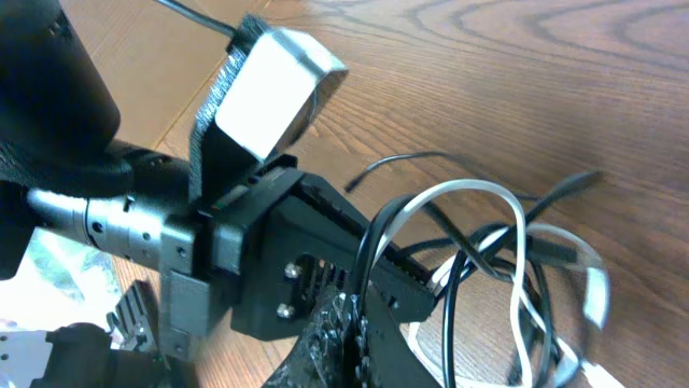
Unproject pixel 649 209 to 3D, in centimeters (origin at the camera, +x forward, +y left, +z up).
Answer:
(27.7, -24.7, -1.4)

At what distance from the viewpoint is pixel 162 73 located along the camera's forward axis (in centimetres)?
84.1

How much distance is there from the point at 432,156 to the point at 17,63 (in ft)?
1.213

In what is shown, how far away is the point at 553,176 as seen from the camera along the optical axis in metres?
0.328

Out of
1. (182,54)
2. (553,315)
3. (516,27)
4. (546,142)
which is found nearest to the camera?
(553,315)

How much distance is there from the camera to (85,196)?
14.8 centimetres

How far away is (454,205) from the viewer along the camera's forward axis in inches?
14.57

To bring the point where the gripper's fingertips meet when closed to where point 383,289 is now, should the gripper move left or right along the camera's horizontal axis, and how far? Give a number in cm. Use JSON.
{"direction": "right", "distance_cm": 1.8}

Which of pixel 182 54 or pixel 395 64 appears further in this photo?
pixel 182 54

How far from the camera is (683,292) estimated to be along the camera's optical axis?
0.246 meters

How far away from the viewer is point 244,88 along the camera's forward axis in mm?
123

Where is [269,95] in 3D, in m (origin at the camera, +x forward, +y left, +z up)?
(0.122, 0.025, 0.034)

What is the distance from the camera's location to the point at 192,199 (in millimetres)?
143

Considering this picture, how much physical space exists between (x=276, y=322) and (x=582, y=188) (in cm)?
29.7

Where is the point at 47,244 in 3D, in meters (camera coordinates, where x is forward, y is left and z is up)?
(0.824, 0.699, -0.123)

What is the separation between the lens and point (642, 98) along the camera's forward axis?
0.316 metres

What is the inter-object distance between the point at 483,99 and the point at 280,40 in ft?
1.162

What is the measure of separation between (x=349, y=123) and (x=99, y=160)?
401mm

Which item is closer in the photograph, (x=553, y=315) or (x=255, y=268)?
(x=255, y=268)

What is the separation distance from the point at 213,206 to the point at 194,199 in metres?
0.011

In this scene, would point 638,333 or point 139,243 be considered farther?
point 638,333

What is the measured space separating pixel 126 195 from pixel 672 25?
0.474 metres

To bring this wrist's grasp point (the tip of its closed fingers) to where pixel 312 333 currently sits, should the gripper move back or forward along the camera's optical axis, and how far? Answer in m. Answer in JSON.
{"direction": "back", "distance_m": 0.027}

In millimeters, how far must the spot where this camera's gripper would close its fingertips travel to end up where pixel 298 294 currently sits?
61

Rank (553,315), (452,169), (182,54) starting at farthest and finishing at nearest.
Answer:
(182,54), (452,169), (553,315)

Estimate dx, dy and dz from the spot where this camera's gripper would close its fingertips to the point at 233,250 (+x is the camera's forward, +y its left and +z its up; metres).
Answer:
(0.030, 0.038, 0.014)

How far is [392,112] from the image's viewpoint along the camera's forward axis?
482 mm
